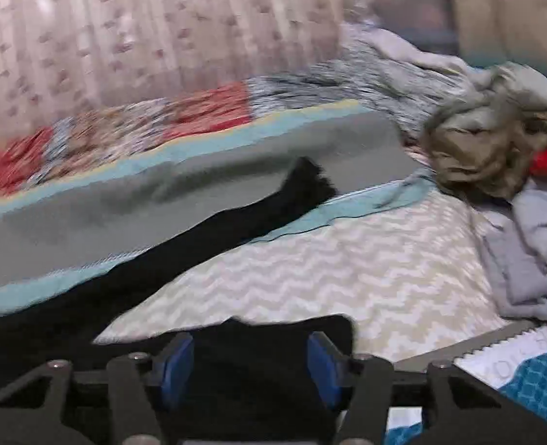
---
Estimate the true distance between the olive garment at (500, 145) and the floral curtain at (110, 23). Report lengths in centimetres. 131.0 cm
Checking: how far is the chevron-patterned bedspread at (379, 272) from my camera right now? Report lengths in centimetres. 38.6 cm
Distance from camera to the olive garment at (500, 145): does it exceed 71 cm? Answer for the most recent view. no
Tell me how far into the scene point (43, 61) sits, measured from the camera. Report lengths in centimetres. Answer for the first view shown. 110.7 cm
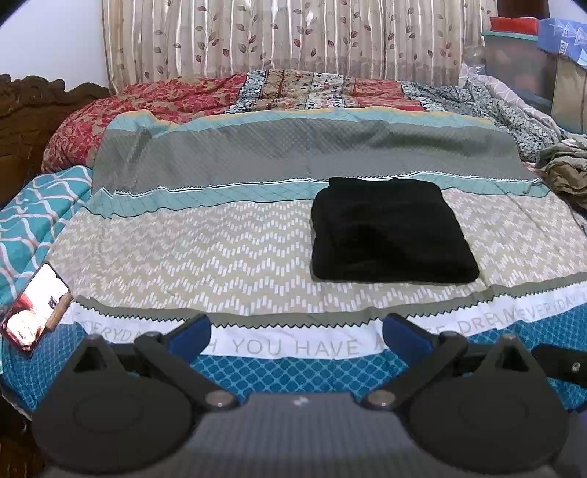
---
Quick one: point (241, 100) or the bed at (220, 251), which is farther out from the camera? point (241, 100)
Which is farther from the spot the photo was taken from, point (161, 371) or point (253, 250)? point (253, 250)
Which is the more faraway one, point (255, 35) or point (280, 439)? point (255, 35)
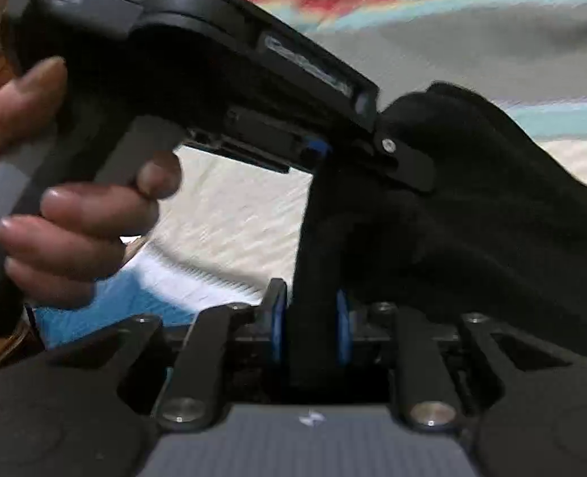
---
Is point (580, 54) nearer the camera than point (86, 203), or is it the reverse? point (86, 203)
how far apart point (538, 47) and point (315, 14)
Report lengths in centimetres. 61.8 cm
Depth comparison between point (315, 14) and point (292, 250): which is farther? point (315, 14)
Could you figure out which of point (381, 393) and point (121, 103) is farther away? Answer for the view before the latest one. point (121, 103)
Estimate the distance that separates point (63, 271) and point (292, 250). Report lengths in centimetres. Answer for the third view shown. 34.7 cm
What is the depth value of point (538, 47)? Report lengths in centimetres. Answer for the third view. 53.9 cm
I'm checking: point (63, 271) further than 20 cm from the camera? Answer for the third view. no
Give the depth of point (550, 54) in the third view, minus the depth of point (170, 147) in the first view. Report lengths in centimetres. -21.7 cm
